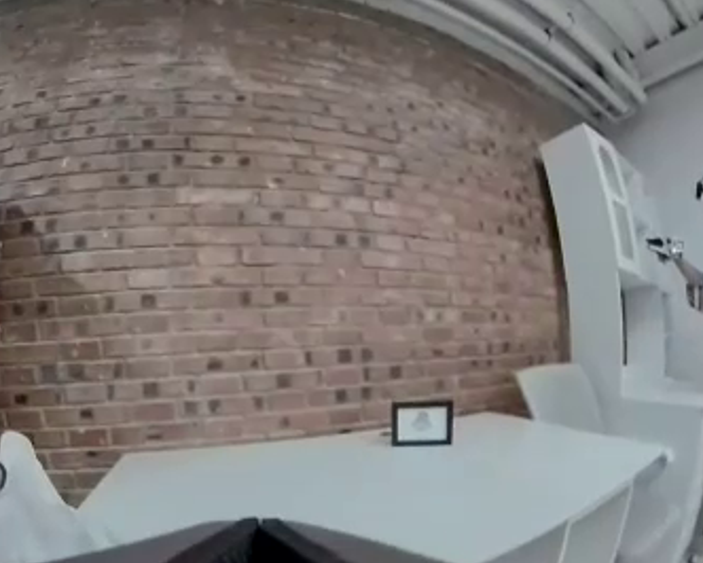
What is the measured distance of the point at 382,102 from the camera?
123.3 cm

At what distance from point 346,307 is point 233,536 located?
35.18 inches

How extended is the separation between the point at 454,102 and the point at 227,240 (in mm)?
1210

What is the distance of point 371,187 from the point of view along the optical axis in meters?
1.109

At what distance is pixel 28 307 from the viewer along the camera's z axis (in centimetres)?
56.5

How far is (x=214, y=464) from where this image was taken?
58.2 cm

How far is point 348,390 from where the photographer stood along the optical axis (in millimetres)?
919

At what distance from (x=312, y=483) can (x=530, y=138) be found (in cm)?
193.2

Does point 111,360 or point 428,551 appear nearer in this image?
point 428,551

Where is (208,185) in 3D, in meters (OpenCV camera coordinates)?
(-0.389, -0.290, 0.861)

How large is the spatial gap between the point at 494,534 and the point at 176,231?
0.937 metres

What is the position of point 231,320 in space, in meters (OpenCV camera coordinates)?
(-0.315, 0.097, 0.807)

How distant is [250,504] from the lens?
41.9 cm

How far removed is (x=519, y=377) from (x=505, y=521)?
0.794 meters

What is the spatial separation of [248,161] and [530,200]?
129.6 cm

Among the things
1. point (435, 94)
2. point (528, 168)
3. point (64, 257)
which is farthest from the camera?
point (528, 168)

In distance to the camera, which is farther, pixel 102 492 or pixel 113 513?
pixel 102 492

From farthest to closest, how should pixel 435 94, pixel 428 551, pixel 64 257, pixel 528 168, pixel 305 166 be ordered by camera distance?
1. pixel 528 168
2. pixel 435 94
3. pixel 305 166
4. pixel 64 257
5. pixel 428 551

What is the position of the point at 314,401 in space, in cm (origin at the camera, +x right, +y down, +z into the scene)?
(-9.6, 33.7, 86.4)

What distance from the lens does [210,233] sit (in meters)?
0.833

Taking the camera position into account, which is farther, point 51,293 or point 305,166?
point 305,166

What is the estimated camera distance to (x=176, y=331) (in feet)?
2.409

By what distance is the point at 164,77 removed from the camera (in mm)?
879
